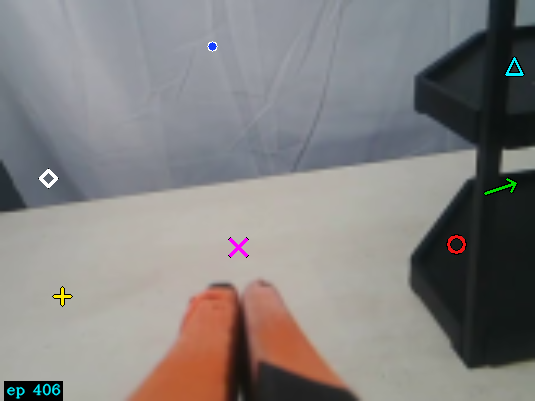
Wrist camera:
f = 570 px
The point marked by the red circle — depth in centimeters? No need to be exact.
50

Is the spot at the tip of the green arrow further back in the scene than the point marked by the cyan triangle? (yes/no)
Yes

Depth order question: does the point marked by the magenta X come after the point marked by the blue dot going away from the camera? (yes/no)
No

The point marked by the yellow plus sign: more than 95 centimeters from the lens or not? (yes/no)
No

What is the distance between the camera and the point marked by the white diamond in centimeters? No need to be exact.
79

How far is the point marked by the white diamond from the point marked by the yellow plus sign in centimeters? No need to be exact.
32

